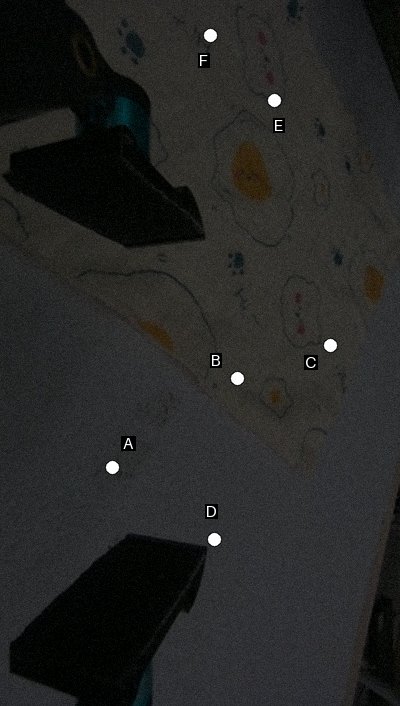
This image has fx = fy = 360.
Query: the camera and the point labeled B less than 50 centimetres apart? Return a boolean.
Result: true
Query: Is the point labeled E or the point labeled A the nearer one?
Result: point labeled A
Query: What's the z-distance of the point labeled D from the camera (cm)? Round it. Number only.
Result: 20
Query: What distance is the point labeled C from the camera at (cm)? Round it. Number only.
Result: 29
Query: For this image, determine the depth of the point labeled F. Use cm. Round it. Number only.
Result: 21
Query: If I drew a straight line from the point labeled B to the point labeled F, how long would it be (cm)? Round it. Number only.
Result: 20
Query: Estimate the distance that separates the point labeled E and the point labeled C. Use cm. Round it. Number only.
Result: 18
